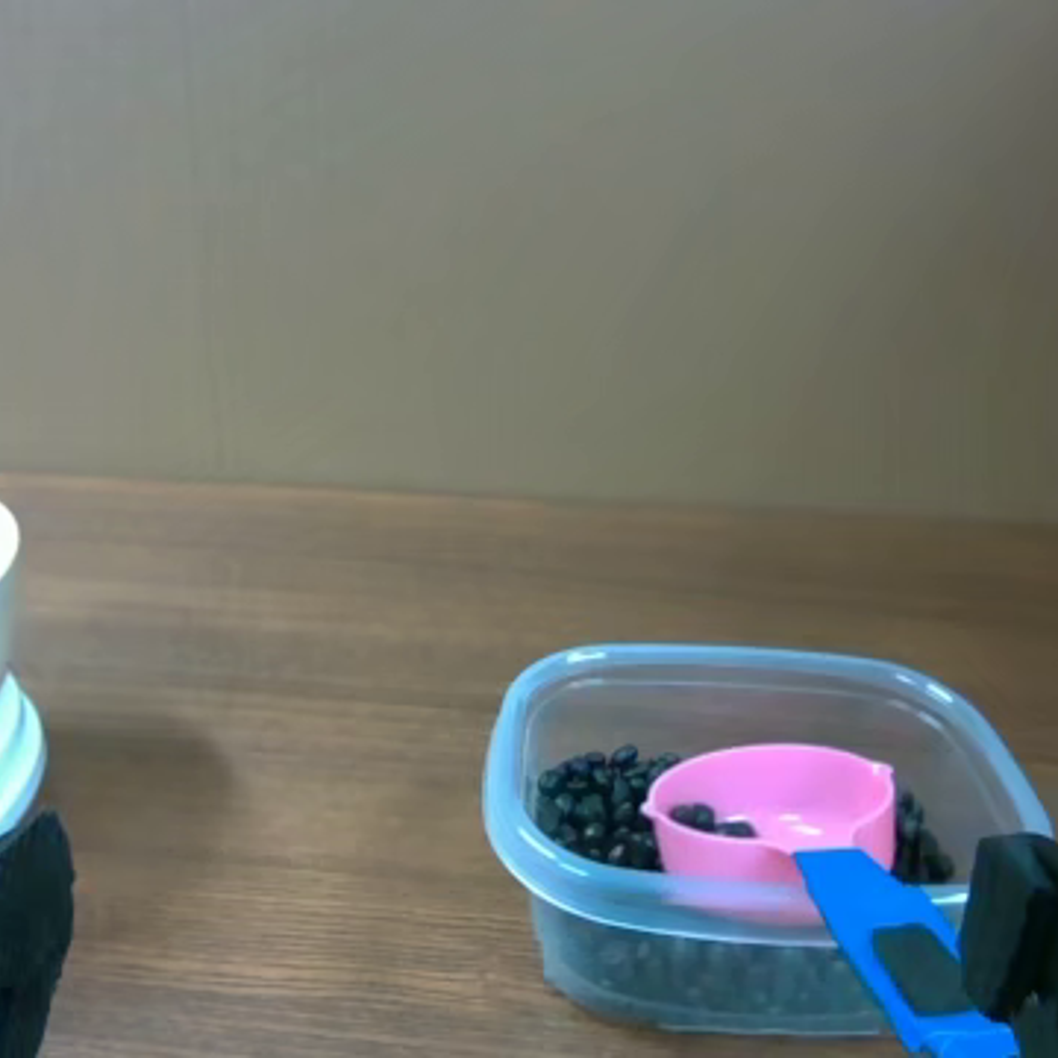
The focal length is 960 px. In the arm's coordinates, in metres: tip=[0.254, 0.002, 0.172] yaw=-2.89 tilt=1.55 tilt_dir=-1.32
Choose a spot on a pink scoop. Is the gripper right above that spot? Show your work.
Pink scoop: at (815, 794)
Going straight down, the gripper lands: below the picture
Offset right in the picture ~ 0.100 m
Offset up in the picture ~ 0.180 m
Picture right, in the arm's axes = (cos(yaw), sin(yaw)) = (cos(-2.89), sin(-2.89)) = (-0.969, -0.249)
Picture up, in the arm's axes = (-sin(yaw), cos(yaw)) = (0.249, -0.969)
Move = offset right * picture right + offset up * picture up = 0.100 * (-0.969, -0.249) + 0.180 * (0.249, -0.969) = (-0.052, -0.199) m
Target = tip + move = (0.254, 0.002) + (-0.052, -0.199) = (0.202, -0.197) m
Length of the move = sqrt((-0.052)**2 + (-0.199)**2) = 0.206 m
Lined up (within 0.02 m)? 0.206 >= 0.02, so no
